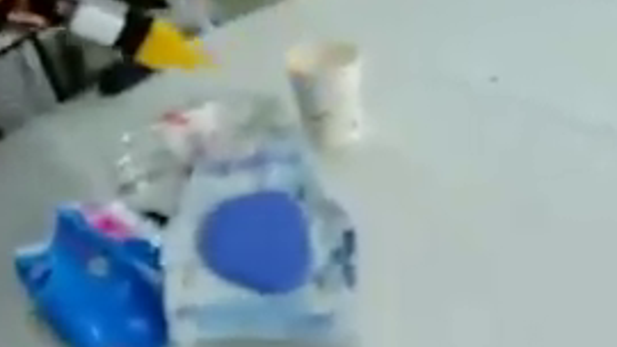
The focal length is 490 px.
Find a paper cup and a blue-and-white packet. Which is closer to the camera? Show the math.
Paper cup: at (325, 90), depth ≈ 39.3 cm
Blue-and-white packet: at (261, 245), depth ≈ 32.3 cm
Depths: 32.3 < 39.3
Closer to the camera: blue-and-white packet
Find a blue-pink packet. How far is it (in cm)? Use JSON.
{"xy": [90, 291], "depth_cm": 30.2}
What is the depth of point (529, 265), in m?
0.272
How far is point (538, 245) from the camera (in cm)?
28.2
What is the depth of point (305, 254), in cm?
31.5
